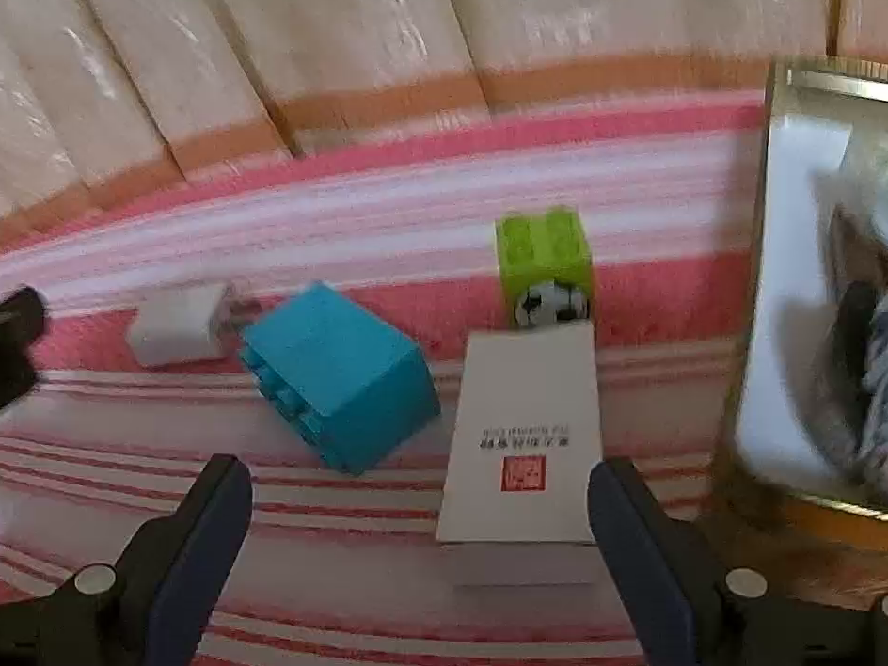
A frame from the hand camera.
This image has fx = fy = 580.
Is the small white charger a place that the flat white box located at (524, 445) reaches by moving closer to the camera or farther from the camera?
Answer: farther
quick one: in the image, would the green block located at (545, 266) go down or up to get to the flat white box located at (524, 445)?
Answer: down
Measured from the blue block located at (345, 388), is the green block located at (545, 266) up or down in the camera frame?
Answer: up
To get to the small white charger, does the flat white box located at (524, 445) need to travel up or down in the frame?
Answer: up
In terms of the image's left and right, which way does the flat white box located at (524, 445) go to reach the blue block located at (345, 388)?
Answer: left
